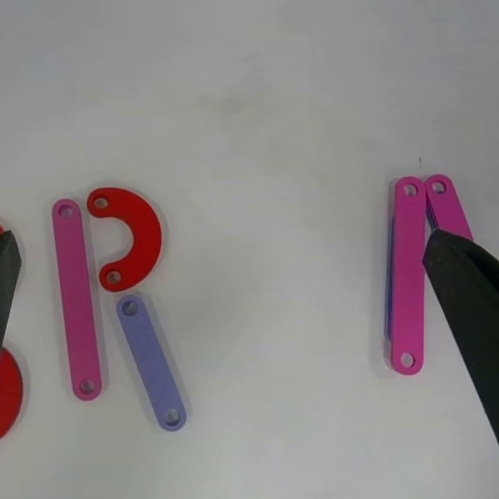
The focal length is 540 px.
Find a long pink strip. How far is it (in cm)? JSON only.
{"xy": [408, 225], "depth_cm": 35.3}
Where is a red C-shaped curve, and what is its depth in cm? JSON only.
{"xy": [118, 204], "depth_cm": 35.7}
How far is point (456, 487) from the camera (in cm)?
32.6
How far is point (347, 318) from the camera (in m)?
0.35
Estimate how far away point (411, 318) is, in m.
0.34
